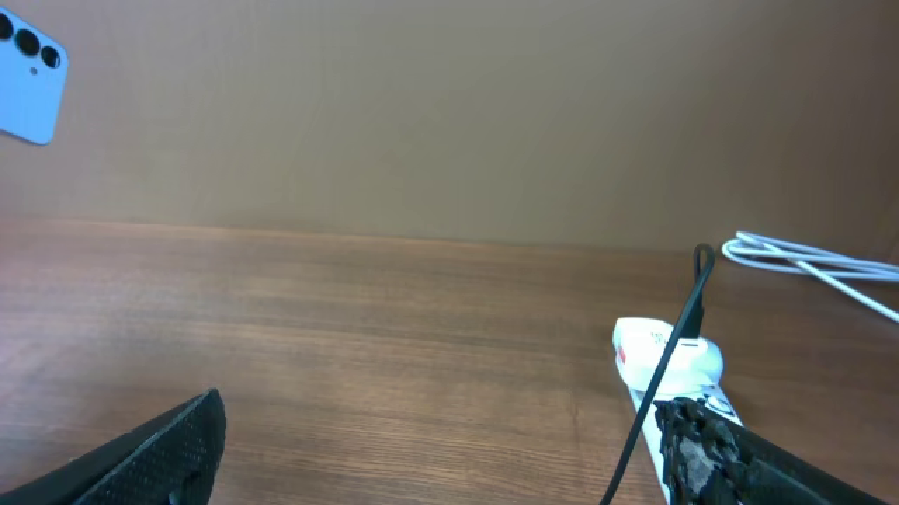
Question: Which way should I jog the tool to line it up with the phone, left or right?
Answer: left

Question: How far ahead of the fingertips is the phone, measured along the gripper's pointing direction?
Answer: roughly 0.226 meters

